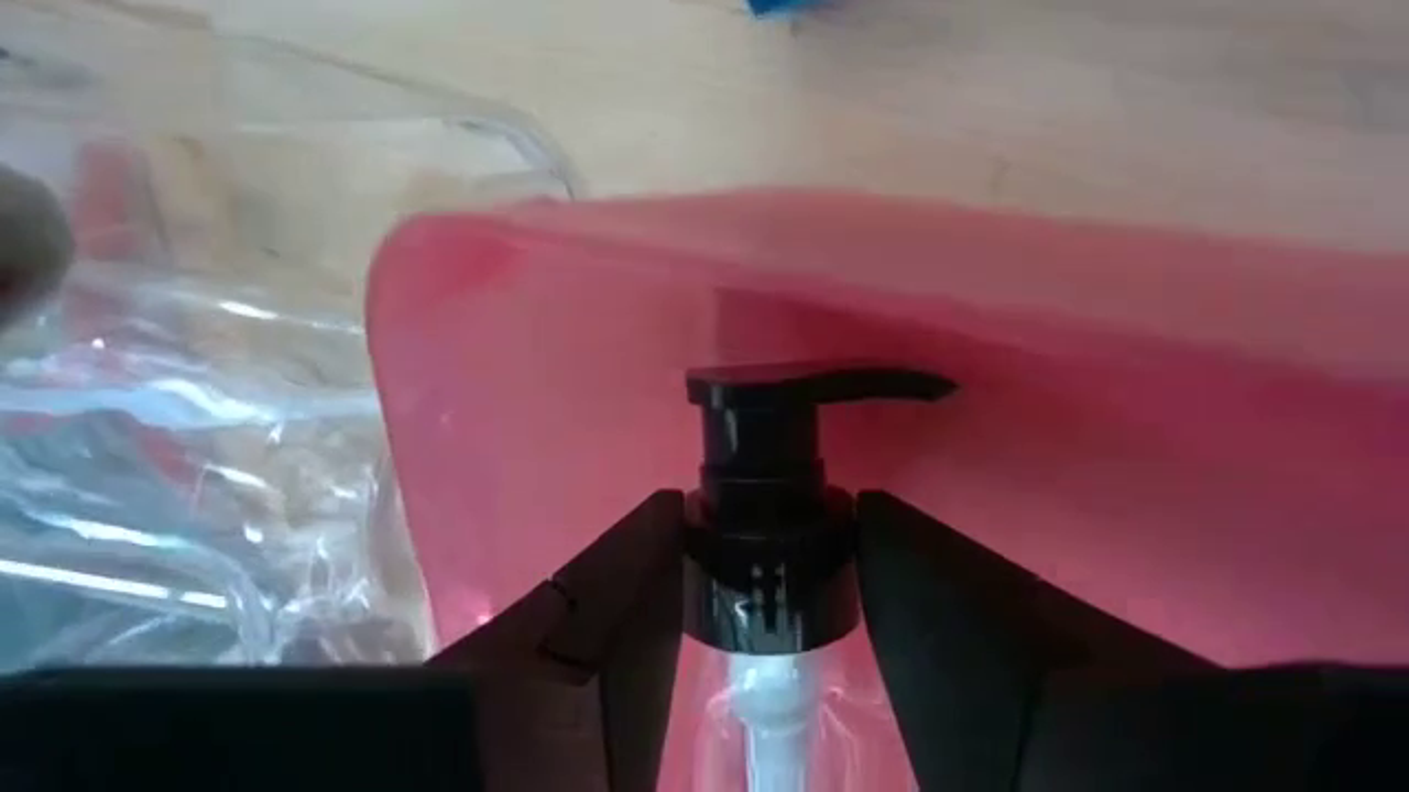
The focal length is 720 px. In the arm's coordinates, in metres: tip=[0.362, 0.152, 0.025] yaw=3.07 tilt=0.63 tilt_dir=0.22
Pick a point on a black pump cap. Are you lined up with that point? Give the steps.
Black pump cap: pixel (769, 401)
Where the gripper would land, going straight down: (775, 527)
Error right in the image ≈ 0.000 m
Error up in the image ≈ 0.023 m
Image right, in the arm's axes = (cos(yaw), sin(yaw)) = (cos(3.07), sin(3.07)) = (-0.997, 0.072)
Image up, in the arm's axes = (-sin(yaw), cos(yaw)) = (-0.072, -0.997)
Move = error right · image right + error up · image up = 0.000 · (-0.997, 0.072) + 0.023 · (-0.072, -0.997) = (-0.002, -0.023) m
Target = tip + move = (0.362, 0.152) + (-0.002, -0.023) = (0.360, 0.129) m
Distance to move = √((-0.002)² + (-0.023)²) = 0.023 m
Lined up (within 0.02 m)? 0.023 ≥ 0.02, so no
